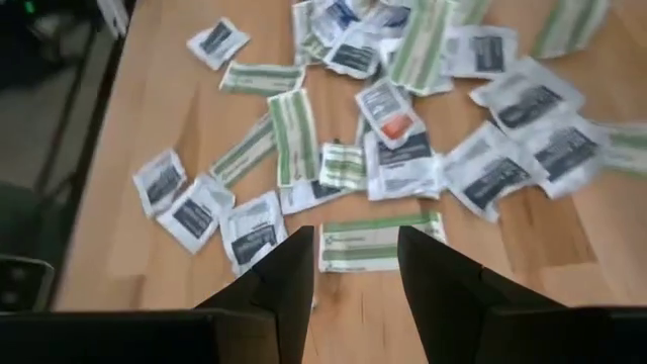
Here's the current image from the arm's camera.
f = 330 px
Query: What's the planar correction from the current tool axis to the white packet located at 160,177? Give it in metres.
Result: It's 0.166 m to the left and 0.045 m down.
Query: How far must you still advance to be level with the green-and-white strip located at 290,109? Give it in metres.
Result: 0.184 m ahead.
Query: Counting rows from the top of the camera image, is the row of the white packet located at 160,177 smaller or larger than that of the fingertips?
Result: The row number is smaller for the white packet located at 160,177.
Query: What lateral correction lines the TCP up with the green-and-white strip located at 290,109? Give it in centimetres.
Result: Should be 4.4 cm to the left.
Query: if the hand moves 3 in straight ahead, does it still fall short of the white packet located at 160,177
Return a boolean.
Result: True
